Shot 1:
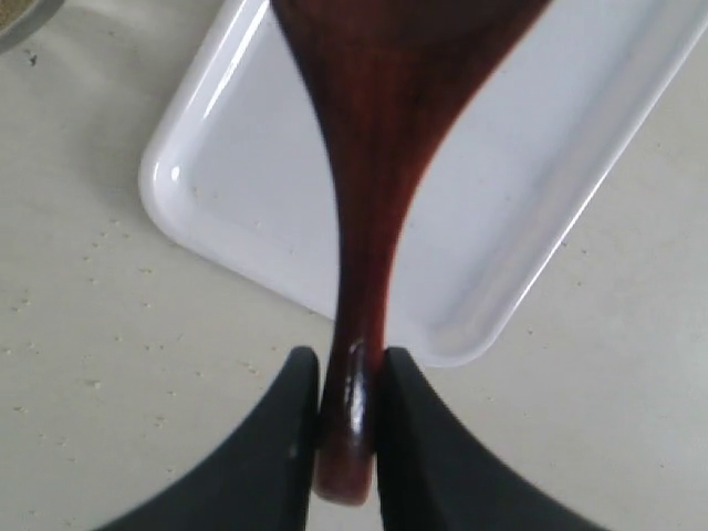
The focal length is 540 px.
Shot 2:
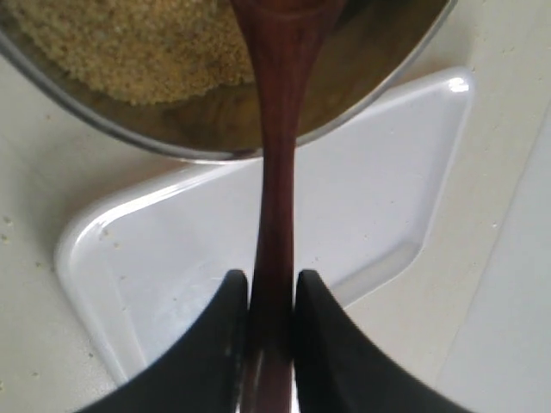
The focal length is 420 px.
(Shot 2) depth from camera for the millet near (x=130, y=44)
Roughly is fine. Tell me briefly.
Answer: The millet near (x=130, y=44) sits about 101 mm away.
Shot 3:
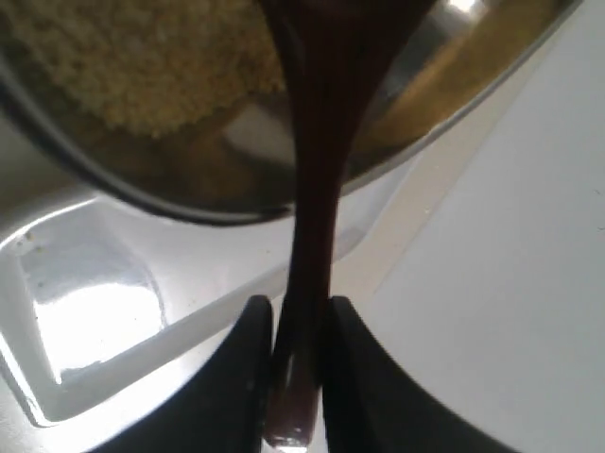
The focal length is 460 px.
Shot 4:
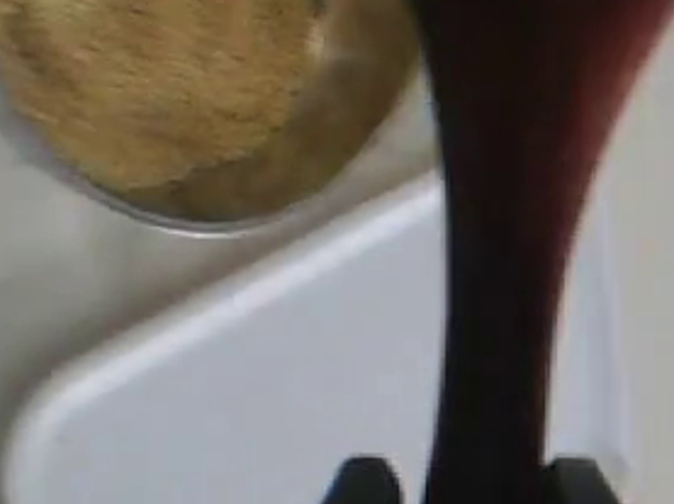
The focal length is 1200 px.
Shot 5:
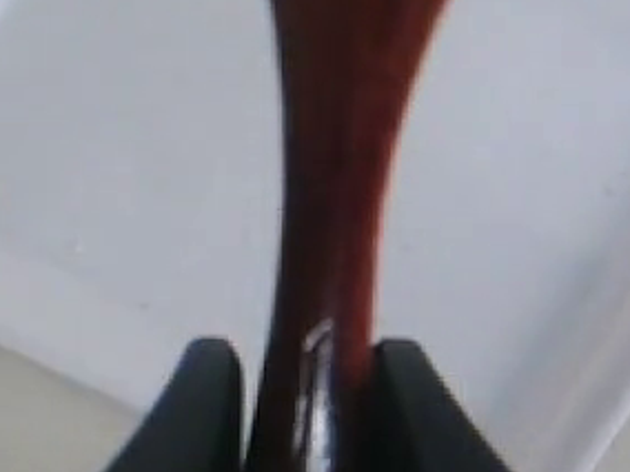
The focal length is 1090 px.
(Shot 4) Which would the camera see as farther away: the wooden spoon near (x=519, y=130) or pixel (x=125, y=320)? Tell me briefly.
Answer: Pixel (x=125, y=320).
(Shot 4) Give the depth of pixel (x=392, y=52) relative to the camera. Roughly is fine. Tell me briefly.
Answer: The depth is 331 mm.
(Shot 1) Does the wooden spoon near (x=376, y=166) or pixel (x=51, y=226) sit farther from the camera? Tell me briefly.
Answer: I think pixel (x=51, y=226).
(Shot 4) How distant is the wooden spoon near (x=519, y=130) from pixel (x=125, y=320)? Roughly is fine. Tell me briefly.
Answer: Somewhere around 286 mm.
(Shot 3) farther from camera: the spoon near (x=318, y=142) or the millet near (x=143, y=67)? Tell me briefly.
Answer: The spoon is the farther one.
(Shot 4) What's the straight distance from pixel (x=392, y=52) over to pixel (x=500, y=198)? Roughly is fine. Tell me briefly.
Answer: Around 242 mm, point to point.
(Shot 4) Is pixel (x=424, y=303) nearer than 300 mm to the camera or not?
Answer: no
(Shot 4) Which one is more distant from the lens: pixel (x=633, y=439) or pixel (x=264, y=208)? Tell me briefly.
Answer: My answer is pixel (x=633, y=439).
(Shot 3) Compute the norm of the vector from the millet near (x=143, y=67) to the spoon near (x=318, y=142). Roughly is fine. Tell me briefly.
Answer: I'd say 36 mm.
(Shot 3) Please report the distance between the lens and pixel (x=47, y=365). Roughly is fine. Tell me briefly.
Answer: It's 219 mm away.
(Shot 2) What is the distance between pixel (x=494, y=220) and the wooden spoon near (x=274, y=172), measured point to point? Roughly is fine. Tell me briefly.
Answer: Roughly 446 mm in a straight line.
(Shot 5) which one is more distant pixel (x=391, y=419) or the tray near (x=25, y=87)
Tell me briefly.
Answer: The tray near (x=25, y=87) is more distant.
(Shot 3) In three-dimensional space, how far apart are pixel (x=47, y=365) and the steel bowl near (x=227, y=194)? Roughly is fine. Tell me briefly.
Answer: They're about 187 mm apart.
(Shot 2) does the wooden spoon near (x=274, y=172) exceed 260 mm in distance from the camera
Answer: no
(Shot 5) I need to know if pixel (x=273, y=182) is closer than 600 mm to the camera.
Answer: yes
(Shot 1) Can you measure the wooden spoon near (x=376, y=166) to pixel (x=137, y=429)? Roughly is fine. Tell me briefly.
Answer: Roughly 242 mm.
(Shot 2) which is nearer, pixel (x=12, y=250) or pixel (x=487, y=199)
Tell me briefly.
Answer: Pretty sure it's pixel (x=12, y=250).
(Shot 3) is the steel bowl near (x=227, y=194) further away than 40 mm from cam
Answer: yes
